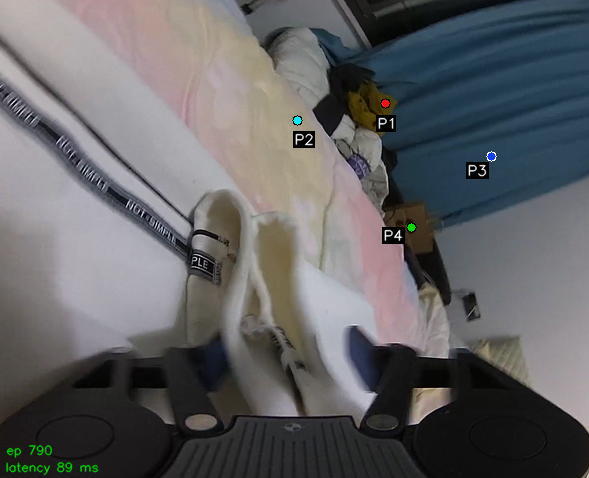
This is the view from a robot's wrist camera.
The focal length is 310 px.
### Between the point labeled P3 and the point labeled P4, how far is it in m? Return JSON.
{"answer_m": 0.73}

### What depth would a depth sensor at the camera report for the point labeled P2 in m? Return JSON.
{"answer_m": 0.50}

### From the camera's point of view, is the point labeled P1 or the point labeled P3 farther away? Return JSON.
{"answer": "point labeled P3"}

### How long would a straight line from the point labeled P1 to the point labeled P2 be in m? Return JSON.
{"answer_m": 0.98}

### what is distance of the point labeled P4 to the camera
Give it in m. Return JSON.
{"answer_m": 1.77}

